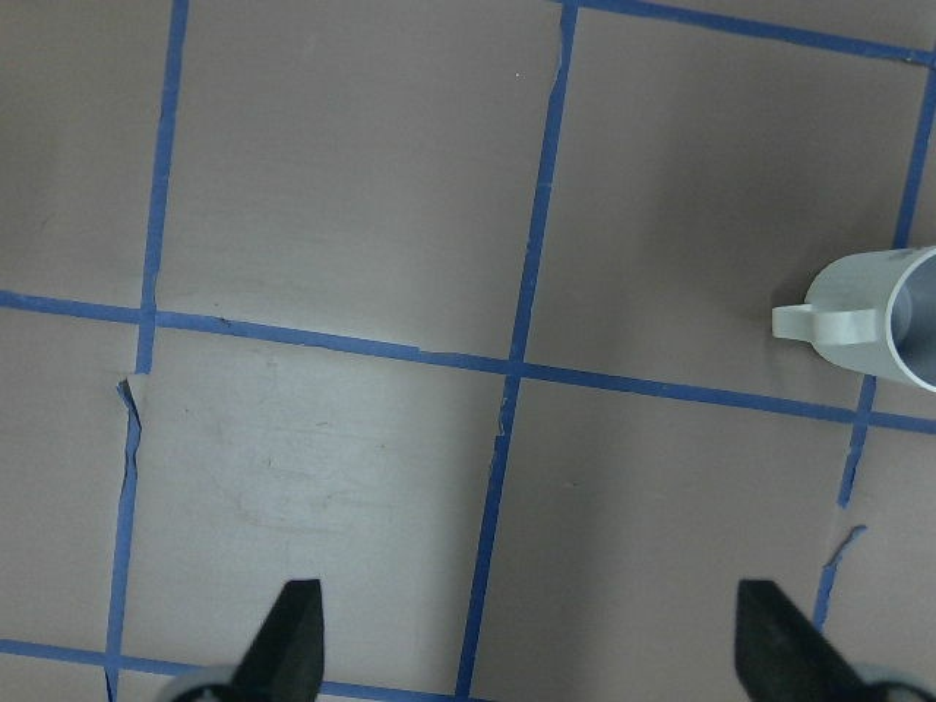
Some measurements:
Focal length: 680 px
In the wrist view, how should the gripper be shifted to sit in line with the cup at (879, 315) in millimetres? Roughly is fine. Answer: 205 millimetres right, 56 millimetres up
How much approach distance remains between the fingertips and the cup at (879, 315) in millimetres? Roughly is fine. Answer: approximately 206 millimetres
